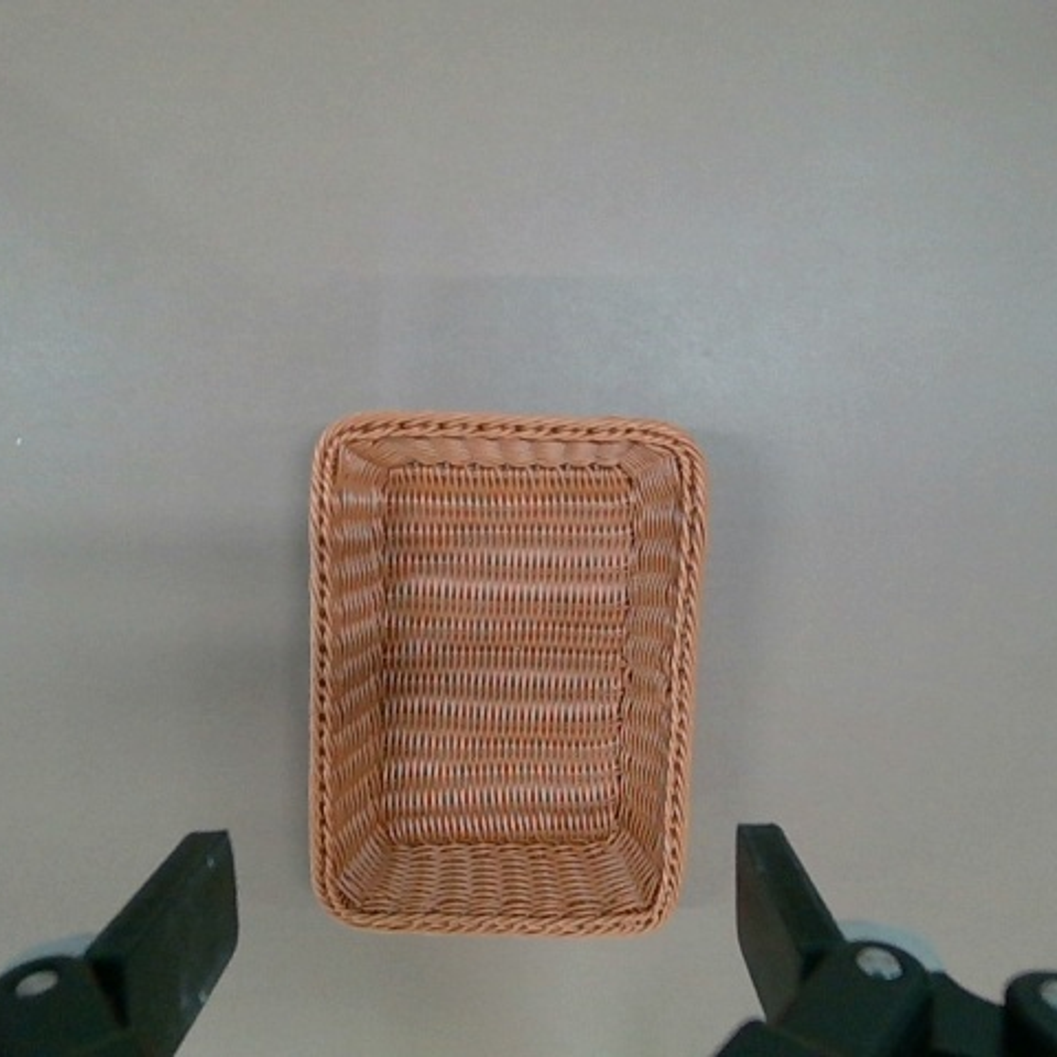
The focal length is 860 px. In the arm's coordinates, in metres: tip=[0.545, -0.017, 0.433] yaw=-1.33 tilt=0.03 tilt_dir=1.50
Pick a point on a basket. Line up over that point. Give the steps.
Basket: at (505, 562)
Going straight down, the gripper lands at: (536, 552)
Offset right in the image ≈ -0.021 m
Offset up in the image ≈ -0.007 m
Image right, in the arm's axes = (cos(yaw), sin(yaw)) = (cos(-1.33), sin(-1.33)) = (0.238, -0.971)
Image up, in the arm's axes = (-sin(yaw), cos(yaw)) = (0.971, 0.238)
Move = offset right × image right + offset up × image up = -0.021 × (0.238, -0.971) + (-0.007) × (0.971, 0.238) = (-0.012, 0.019) m
New position = tip + move = (0.545, -0.017) + (-0.012, 0.019) = (0.533, 0.002) m
Length of the move = √((-0.012)² + 0.019²) = 0.022 m
Already lined up (within 0.02 m)? 0.022 ≥ 0.02, so no
